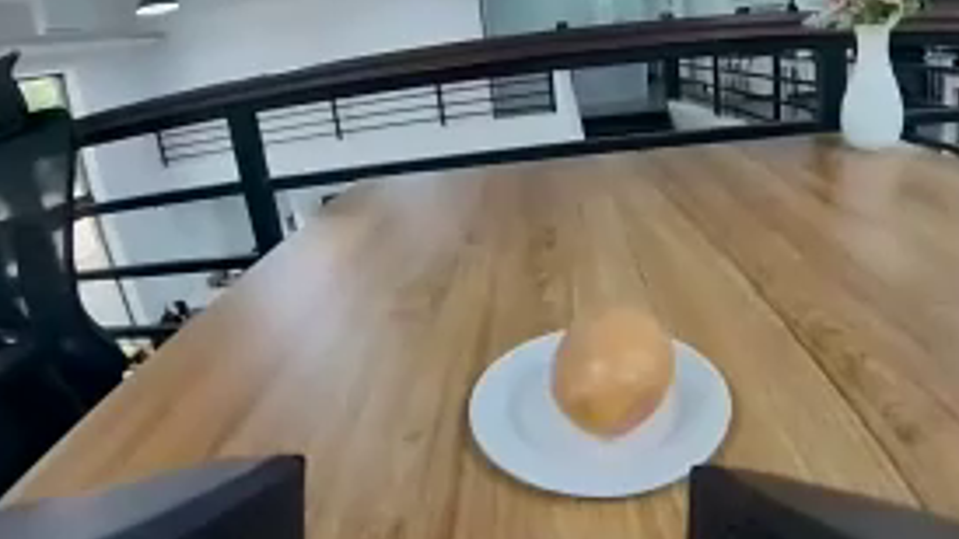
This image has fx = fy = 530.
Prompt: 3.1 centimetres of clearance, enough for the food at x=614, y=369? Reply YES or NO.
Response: NO

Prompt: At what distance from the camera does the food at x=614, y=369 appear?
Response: About 27 centimetres

